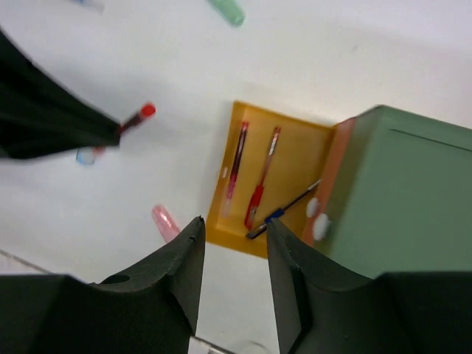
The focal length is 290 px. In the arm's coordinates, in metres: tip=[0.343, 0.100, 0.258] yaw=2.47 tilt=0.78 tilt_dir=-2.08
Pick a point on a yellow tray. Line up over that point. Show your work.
Yellow tray: at (304, 143)
Spot straight below the gripper: (268, 179)
Gap right in the image ~ 0.049 m
Gap up in the image ~ 0.049 m
Image right, in the arm's axes = (cos(yaw), sin(yaw)) = (cos(2.47), sin(2.47)) = (-0.783, 0.622)
Image up, in the arm's axes = (-sin(yaw), cos(yaw)) = (-0.622, -0.783)
Move = gap right * image right + gap up * image up = 0.049 * (-0.783, 0.622) + 0.049 * (-0.622, -0.783) = (-0.069, -0.008) m
Goal = tip + move = (0.343, 0.100) + (-0.069, -0.008) = (0.274, 0.092) m
Distance to move = sqrt((-0.069)**2 + (-0.008)**2) = 0.069 m
Lined up to begin with (within 0.02 m)? 0.069 >= 0.02, so no
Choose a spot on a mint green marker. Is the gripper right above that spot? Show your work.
Mint green marker: at (225, 10)
Spot straight below the gripper: (268, 179)
Gap right in the image ~ -0.057 m
Gap up in the image ~ 0.227 m
Image right, in the arm's axes = (cos(yaw), sin(yaw)) = (cos(2.47), sin(2.47)) = (-0.783, 0.622)
Image up, in the arm's axes = (-sin(yaw), cos(yaw)) = (-0.622, -0.783)
Move = gap right * image right + gap up * image up = -0.057 * (-0.783, 0.622) + 0.227 * (-0.622, -0.783) = (-0.097, -0.213) m
Goal = tip + move = (0.343, 0.100) + (-0.097, -0.213) = (0.246, -0.113) m
Distance to move = sqrt((-0.097)**2 + (-0.213)**2) = 0.234 m
Lined up (within 0.02 m)? 0.234 >= 0.02, so no
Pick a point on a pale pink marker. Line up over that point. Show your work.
Pale pink marker: at (169, 230)
Spot straight below the gripper: (268, 179)
Gap right in the image ~ -0.148 m
Gap up in the image ~ -0.079 m
Image right, in the arm's axes = (cos(yaw), sin(yaw)) = (cos(2.47), sin(2.47)) = (-0.783, 0.622)
Image up, in the arm's axes = (-sin(yaw), cos(yaw)) = (-0.622, -0.783)
Move = gap right * image right + gap up * image up = -0.148 * (-0.783, 0.622) + (-0.079) * (-0.622, -0.783) = (0.165, -0.030) m
Goal = tip + move = (0.343, 0.100) + (0.165, -0.030) = (0.508, 0.070) m
Distance to move = sqrt(0.165**2 + (-0.030)**2) = 0.168 m
Lined up to begin with (within 0.02 m)? 0.168 >= 0.02, so no
